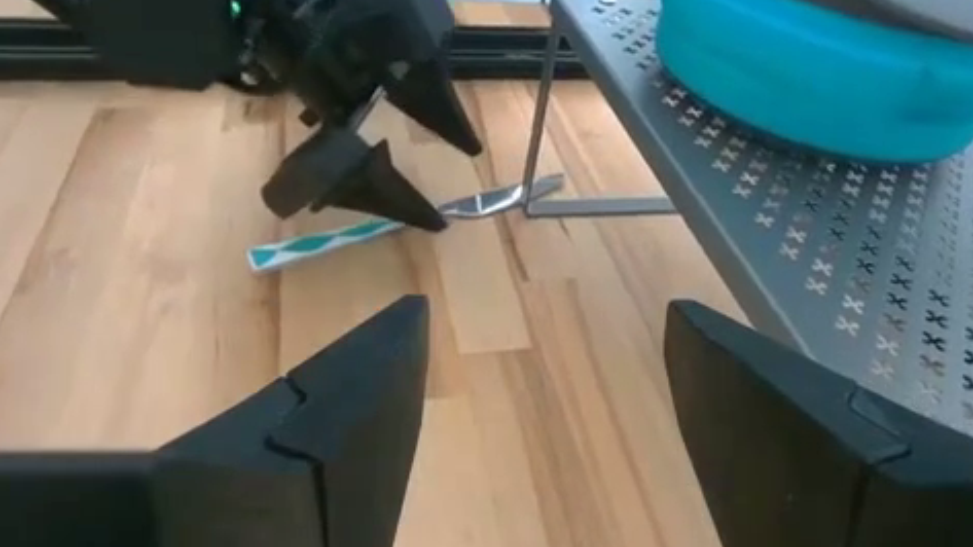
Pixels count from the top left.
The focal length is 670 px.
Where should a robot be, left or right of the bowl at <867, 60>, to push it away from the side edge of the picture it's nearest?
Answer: Right.
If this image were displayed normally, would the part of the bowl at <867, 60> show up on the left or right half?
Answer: Right.
